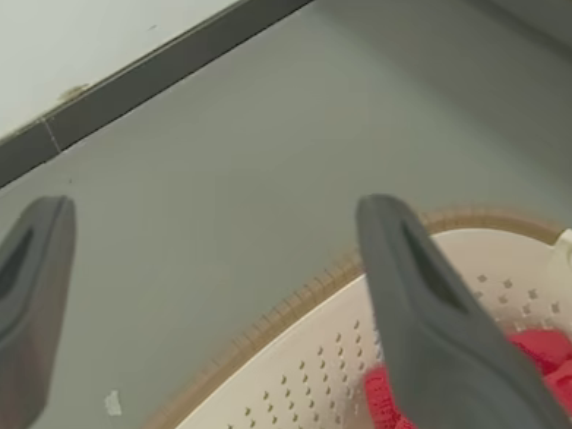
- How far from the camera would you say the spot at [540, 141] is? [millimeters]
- Around 555 mm
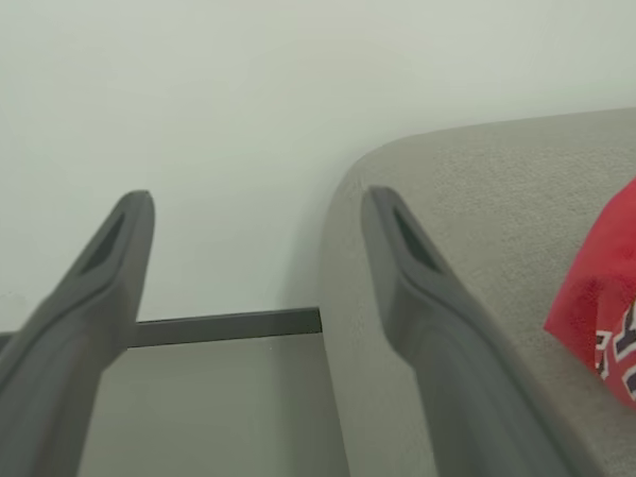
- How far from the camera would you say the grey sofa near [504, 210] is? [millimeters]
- Around 368 mm
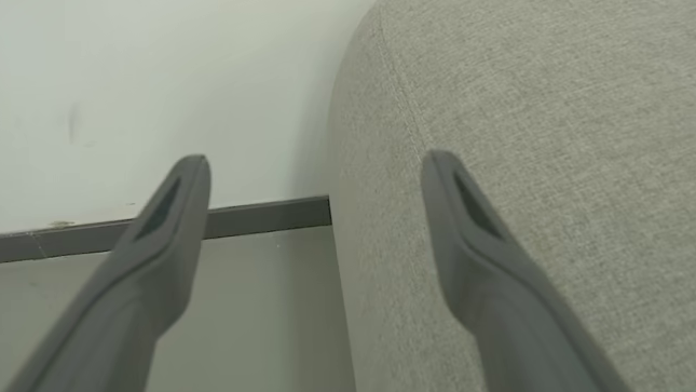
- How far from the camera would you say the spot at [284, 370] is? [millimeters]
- Around 500 mm
